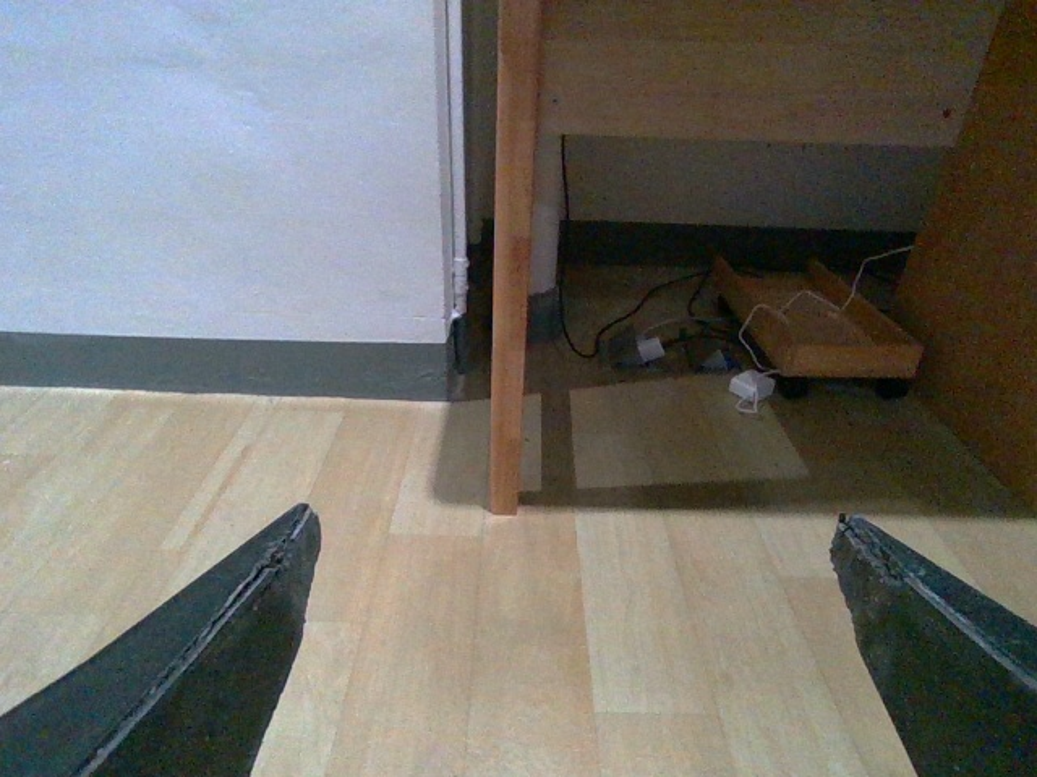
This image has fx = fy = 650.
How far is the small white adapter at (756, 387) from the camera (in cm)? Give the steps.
True span: about 6.7 cm
Edges: (734, 377), (769, 394)
Span in the image = sqrt((769 - 734)^2 + (394 - 377)^2) = 39 px
Depth = focal length * true span / span in the image = 650 * 6.7 / 39 = 111.7 cm
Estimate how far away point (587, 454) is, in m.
0.993
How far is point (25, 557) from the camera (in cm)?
79.0
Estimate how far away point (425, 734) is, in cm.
60.9
